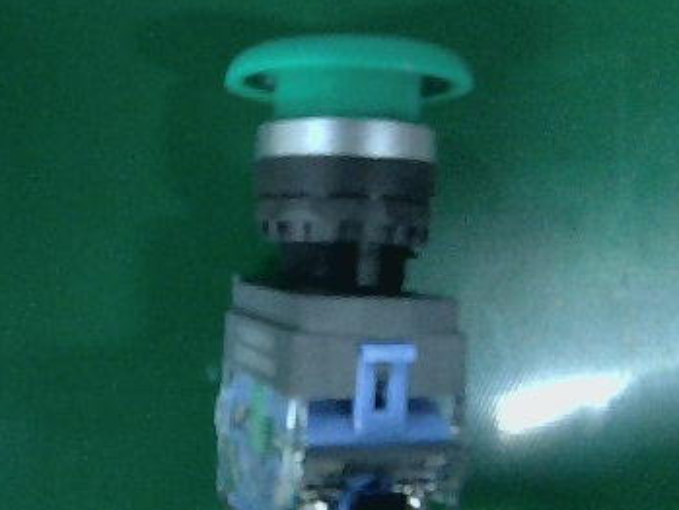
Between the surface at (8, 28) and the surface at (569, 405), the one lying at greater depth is the surface at (569, 405).
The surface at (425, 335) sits 13.7 centimeters from the camera.
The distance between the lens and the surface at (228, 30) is 15.9 centimeters.
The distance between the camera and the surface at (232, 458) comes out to 14.9 centimeters.
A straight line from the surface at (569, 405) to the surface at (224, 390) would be 6.7 centimeters long.
